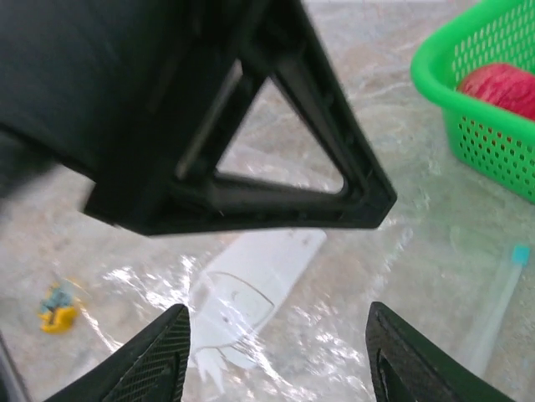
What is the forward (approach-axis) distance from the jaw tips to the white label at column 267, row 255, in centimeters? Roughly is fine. The white label at column 267, row 255: 19 cm.
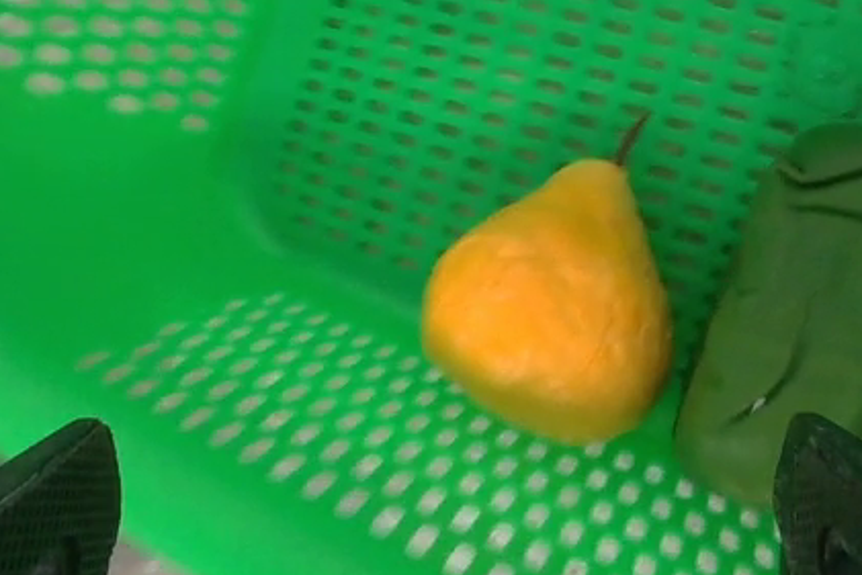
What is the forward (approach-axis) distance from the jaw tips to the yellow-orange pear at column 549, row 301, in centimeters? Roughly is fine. The yellow-orange pear at column 549, row 301: 6 cm.
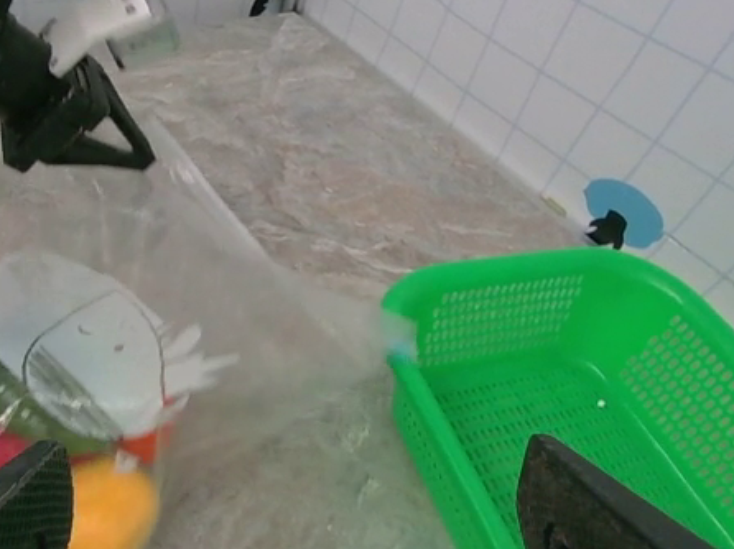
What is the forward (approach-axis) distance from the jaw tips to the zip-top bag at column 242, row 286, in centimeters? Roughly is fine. The zip-top bag at column 242, row 286: 24 cm.
